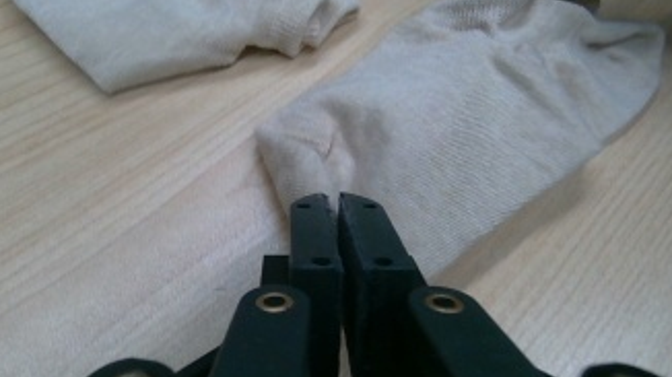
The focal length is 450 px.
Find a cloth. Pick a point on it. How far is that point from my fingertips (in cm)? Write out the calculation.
Where the fingertips would meet: at (326, 236), depth ≈ 11.4 cm
Cloth: at (155, 19), depth ≈ 16.2 cm
Ahead = object depth - fingertip depth = 16.2 - 11.4 = 4.8 cm
Right of the fingertips ≈ -5.8 cm
Down from the fingertips ≈ -7.5 cm
Distance = sqrt(ahead^2 + right^2 + down^2) = sqrt(4.8^2 + (-5.8)^2 + (-7.5)^2) = 10.6 cm
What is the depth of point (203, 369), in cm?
6.8
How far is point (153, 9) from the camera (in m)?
0.17
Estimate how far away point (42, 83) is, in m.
0.15
